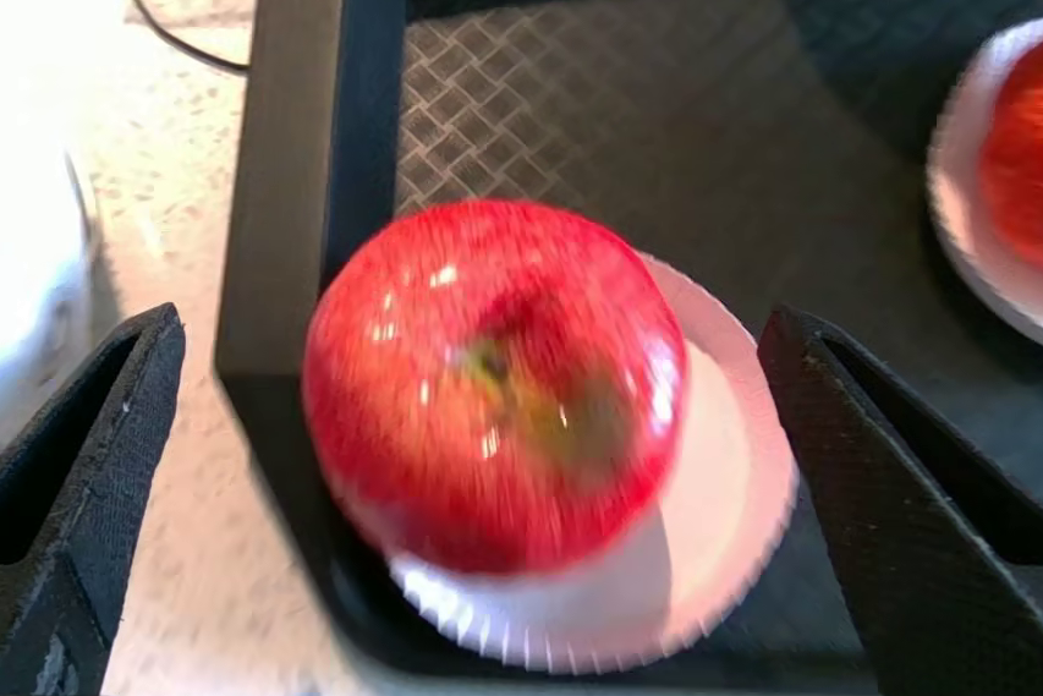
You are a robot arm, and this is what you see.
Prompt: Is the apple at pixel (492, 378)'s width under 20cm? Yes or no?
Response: Yes.

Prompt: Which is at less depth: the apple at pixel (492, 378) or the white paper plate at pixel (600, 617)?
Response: Between the apple at pixel (492, 378) and the white paper plate at pixel (600, 617), the one closer to the camera is the apple.

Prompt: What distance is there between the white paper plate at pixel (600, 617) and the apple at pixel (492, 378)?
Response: Between the white paper plate at pixel (600, 617) and the apple at pixel (492, 378), the distance is 7.3cm.

